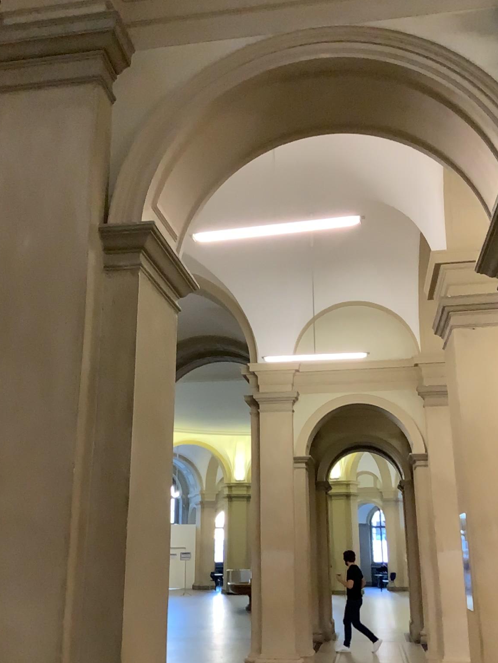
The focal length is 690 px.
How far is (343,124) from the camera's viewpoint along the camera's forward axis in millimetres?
3939

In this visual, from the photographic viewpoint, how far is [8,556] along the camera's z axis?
9.13 feet

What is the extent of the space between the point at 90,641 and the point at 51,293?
4.85 ft

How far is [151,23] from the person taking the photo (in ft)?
12.1

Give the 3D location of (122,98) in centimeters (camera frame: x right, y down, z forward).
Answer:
(-65, -119, 360)

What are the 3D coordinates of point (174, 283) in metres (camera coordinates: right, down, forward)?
(-0.39, -0.25, 3.67)

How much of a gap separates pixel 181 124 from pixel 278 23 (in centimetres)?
72

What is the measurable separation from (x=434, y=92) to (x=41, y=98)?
1.91 meters

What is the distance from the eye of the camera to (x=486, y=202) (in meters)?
3.59

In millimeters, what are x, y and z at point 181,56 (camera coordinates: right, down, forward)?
(-348, -1417, 3622)

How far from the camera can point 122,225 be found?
3.31 meters

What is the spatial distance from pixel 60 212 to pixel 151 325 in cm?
67

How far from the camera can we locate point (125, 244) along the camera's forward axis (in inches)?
130

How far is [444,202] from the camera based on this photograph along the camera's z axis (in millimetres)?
4066

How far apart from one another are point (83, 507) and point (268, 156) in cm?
237

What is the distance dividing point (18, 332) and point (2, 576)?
1034 mm

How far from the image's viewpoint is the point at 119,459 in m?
3.00

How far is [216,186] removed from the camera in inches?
160
